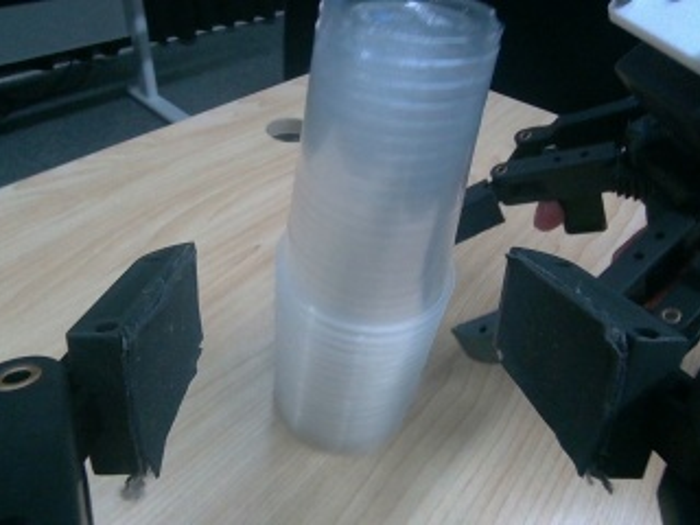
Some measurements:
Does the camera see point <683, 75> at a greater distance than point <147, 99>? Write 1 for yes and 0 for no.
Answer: 0
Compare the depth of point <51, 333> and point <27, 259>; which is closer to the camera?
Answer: Point <51, 333>.
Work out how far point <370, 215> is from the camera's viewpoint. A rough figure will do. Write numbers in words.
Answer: One hundred forty-five millimetres.
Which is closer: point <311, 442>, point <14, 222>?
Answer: Point <311, 442>.
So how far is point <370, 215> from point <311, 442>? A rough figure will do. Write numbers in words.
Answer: One hundred thirty-two millimetres.
